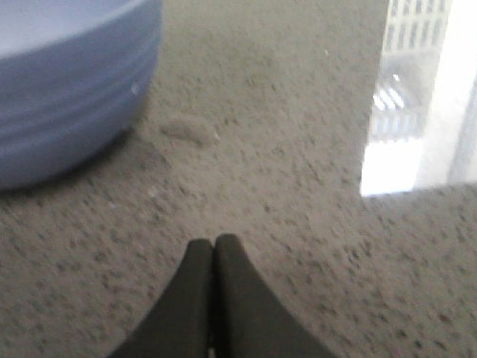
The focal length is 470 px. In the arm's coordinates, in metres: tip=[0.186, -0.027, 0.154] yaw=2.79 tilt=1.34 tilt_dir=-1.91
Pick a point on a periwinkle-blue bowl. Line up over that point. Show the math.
Periwinkle-blue bowl: at (21, 58)
Spot straight below the gripper: (231, 355)
Gap right in the image ≈ -0.053 m
Gap up in the image ≈ 0.048 m
Image right, in the arm's axes = (cos(yaw), sin(yaw)) = (cos(2.79), sin(2.79)) = (-0.939, 0.344)
Image up, in the arm's axes = (-sin(yaw), cos(yaw)) = (-0.344, -0.939)
Move = gap right × image right + gap up × image up = -0.053 × (-0.939, 0.344) + 0.048 × (-0.344, -0.939) = (0.033, -0.063) m
New position = tip + move = (0.186, -0.027) + (0.033, -0.063) = (0.219, -0.090) m
Length of the move = √(0.033² + (-0.063)²) = 0.071 m
Lined up before the move (within 0.02 m)? 0.071 ≥ 0.02, so no
